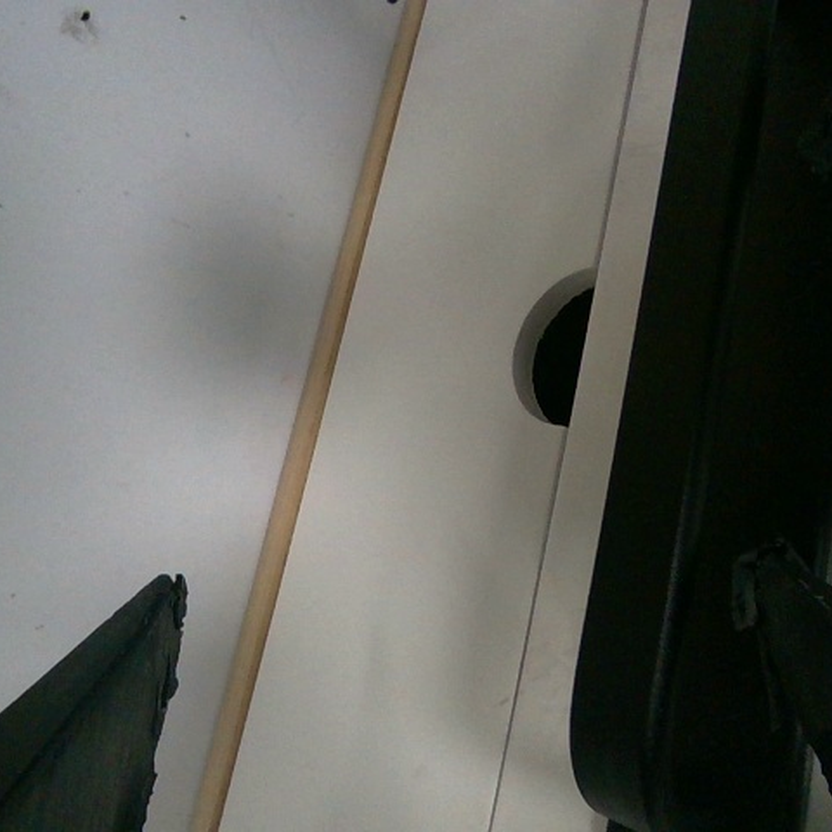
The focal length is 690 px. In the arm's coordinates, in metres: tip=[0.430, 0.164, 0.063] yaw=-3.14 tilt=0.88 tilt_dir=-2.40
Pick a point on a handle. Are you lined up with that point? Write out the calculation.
Handle: at (709, 435)
Where the gripper would land if lowered straight down: (79, 499)
Gap right in the picture ≈ 0.027 m
Gap up in the picture ≈ 0.021 m
Picture right, in the arm's axes = (cos(yaw), sin(yaw)) = (cos(-3.14), sin(-3.14)) = (-1.000, -0.002)
Picture up, in the arm's axes = (-sin(yaw), cos(yaw)) = (0.002, -1.000)
Move = gap right × picture right + gap up × picture up = 0.027 × (-1.000, -0.002) + 0.021 × (0.002, -1.000) = (-0.027, -0.021) m
New position = tip + move = (0.430, 0.164) + (-0.027, -0.021) = (0.403, 0.143) m
Distance to move = √((-0.027)² + (-0.021)²) = 0.034 m
Lined up (within 0.02 m)? 0.034 ≥ 0.02, so no
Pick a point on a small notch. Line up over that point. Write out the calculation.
Small notch: at (562, 356)
Where the gripper would land if lowered straight down: (79, 499)
Gap right in the picture ≈ 0.076 m
Gap up in the picture ≈ 0.042 m
Picture right, in the arm's axes = (cos(yaw), sin(yaw)) = (cos(-3.14), sin(-3.14)) = (-1.000, -0.002)
Picture up, in the arm's axes = (-sin(yaw), cos(yaw)) = (0.002, -1.000)
Move = gap right × picture right + gap up × picture up = 0.076 × (-1.000, -0.002) + 0.042 × (0.002, -1.000) = (-0.076, -0.042) m
New position = tip + move = (0.430, 0.164) + (-0.076, -0.042) = (0.354, 0.122) m
Distance to move = √((-0.076)² + (-0.042)²) = 0.087 m
Already lined up (within 0.02 m)? 0.087 ≥ 0.02, so no
